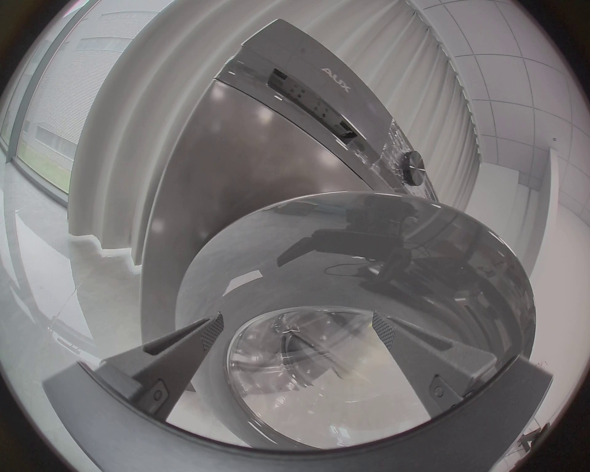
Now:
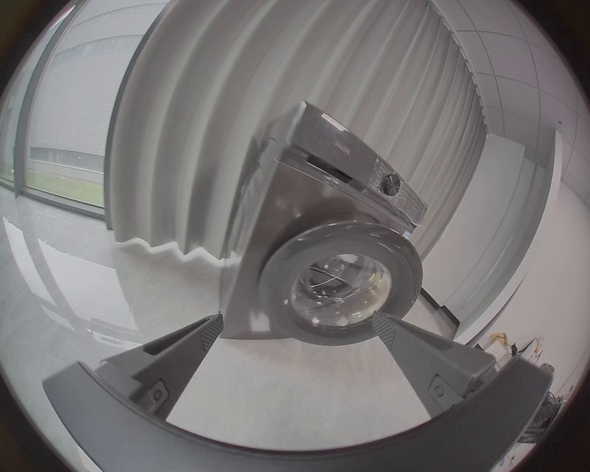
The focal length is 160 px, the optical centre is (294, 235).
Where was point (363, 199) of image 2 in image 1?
[371, 180]
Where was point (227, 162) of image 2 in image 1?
hidden
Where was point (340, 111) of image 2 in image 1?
hidden
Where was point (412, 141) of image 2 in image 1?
hidden
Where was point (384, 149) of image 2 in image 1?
hidden
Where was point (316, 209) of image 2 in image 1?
[283, 183]
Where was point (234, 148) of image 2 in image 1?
hidden
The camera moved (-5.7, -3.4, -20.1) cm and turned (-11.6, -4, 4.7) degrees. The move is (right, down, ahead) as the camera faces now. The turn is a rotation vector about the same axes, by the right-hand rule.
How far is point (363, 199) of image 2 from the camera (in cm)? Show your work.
Same point in image 1: (371, 180)
Lens distortion: too large to triangulate
Depth by eye ~ 38.4 cm
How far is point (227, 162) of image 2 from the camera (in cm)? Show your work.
Same point in image 1: hidden, so can't triangulate
Depth by eye ~ 70.0 cm
